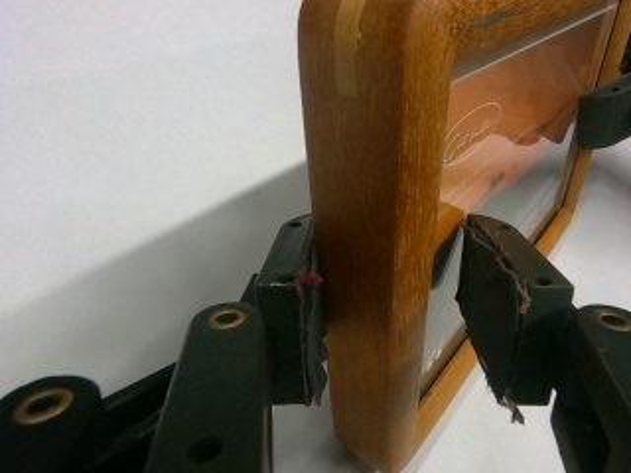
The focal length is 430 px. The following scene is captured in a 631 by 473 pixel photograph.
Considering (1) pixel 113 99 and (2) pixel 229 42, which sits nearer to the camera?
(1) pixel 113 99

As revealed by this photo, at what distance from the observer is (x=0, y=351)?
0.410 feet

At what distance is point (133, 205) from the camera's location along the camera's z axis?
16.5 centimetres

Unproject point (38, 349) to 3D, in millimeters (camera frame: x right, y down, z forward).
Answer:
(-77, 32, 127)

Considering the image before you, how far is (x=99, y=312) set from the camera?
0.138 m

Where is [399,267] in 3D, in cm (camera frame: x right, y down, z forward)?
(1.4, 0.5, 7.2)

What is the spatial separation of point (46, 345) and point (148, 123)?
0.104 meters

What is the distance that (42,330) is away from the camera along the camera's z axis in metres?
0.131

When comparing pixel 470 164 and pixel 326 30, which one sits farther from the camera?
pixel 470 164

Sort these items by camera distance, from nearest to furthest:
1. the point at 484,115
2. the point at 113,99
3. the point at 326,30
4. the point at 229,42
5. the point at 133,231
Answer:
the point at 326,30 → the point at 484,115 → the point at 133,231 → the point at 113,99 → the point at 229,42

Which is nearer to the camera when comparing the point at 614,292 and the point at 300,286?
the point at 300,286

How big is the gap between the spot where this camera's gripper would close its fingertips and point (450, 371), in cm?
4.0

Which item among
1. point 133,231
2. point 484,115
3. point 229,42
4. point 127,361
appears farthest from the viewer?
point 229,42

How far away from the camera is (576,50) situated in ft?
0.473

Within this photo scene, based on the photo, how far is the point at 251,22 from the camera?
0.883ft

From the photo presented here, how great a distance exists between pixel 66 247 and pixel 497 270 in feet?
0.445

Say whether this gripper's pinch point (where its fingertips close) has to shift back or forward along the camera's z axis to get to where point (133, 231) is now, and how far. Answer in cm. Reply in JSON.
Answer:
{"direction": "forward", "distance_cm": 4.6}

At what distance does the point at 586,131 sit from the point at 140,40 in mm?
218

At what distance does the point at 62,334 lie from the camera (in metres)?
0.131

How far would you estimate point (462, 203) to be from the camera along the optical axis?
9.5 cm

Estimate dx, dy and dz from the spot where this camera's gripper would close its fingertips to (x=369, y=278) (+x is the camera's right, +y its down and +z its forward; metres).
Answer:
(-0.010, 0.000, -0.035)

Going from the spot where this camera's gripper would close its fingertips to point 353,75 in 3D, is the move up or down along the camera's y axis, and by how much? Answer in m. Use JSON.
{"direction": "up", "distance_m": 0.031}

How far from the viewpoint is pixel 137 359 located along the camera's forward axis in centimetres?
13.2

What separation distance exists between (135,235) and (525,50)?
0.443ft

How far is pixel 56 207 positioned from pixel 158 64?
0.329 ft

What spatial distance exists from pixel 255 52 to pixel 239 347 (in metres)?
0.222

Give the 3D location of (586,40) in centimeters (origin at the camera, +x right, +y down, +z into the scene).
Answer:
(10.2, -7.4, 15.1)
